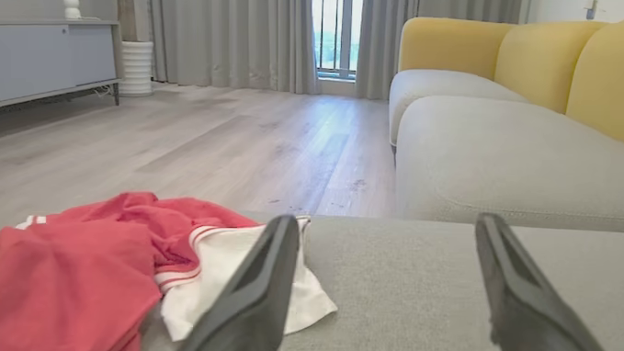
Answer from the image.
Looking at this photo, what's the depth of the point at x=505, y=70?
243cm

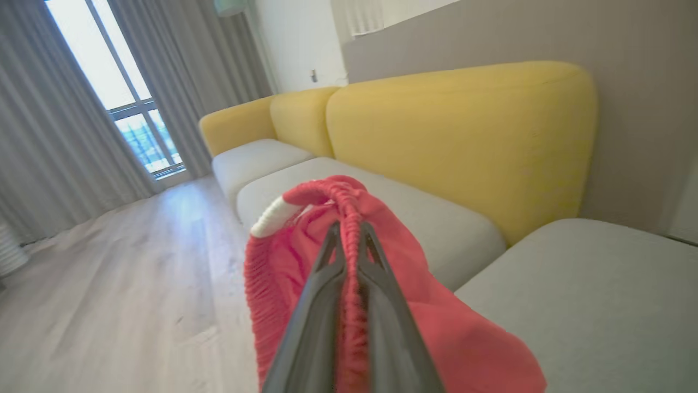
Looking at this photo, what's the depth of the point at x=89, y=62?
250cm

